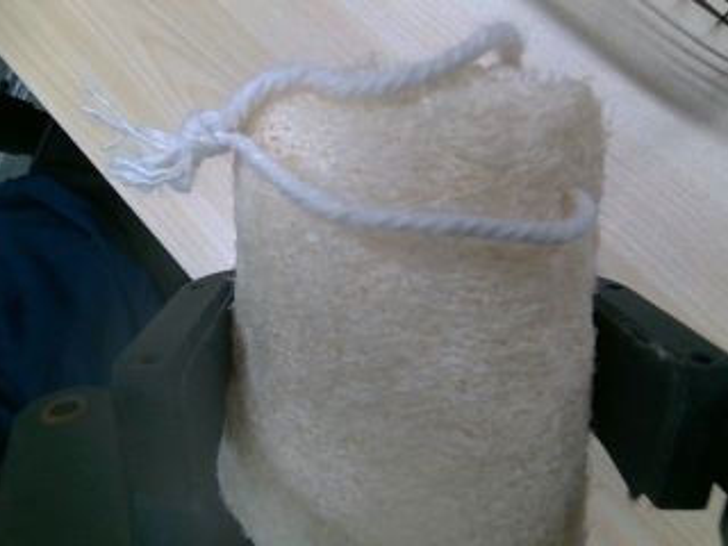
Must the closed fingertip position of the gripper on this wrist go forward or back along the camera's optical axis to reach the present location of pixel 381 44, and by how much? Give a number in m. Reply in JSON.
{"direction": "forward", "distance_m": 0.078}

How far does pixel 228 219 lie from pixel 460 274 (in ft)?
0.596

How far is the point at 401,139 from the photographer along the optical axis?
6.4 centimetres

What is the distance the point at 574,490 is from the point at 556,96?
0.058 meters

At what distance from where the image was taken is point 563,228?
0.066 meters

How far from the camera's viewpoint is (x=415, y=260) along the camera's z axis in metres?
0.064

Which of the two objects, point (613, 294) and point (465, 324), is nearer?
point (465, 324)

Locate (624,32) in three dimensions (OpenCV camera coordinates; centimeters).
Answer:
(8.4, -7.8, 16.0)

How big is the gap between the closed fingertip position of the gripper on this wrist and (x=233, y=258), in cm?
13.5

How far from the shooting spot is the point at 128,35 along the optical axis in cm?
24.2

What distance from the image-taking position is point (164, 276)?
12.29 inches

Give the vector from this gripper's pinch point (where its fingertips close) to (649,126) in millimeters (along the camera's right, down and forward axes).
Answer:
(86, -54, 48)

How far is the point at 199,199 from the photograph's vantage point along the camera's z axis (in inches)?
9.20

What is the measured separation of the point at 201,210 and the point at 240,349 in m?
0.168

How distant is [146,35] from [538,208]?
0.239m

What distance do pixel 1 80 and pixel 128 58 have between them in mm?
1223

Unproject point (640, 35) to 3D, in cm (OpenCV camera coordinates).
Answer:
(8.8, -7.6, 15.9)

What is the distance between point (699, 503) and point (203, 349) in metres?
0.076

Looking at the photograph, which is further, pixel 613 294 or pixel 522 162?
pixel 613 294

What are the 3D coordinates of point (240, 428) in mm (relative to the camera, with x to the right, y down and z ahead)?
(-21, 26, 81)

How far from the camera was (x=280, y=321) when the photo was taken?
72 millimetres

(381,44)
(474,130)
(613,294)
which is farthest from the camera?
(381,44)

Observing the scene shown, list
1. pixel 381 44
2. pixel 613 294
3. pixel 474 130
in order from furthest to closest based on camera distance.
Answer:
pixel 381 44
pixel 613 294
pixel 474 130

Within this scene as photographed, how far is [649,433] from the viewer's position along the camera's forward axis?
73mm

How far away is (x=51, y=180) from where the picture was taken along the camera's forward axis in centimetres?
35.9

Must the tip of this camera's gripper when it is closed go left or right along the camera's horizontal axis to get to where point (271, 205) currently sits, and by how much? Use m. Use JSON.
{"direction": "left", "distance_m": 0.020}

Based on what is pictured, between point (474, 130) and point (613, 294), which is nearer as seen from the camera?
point (474, 130)
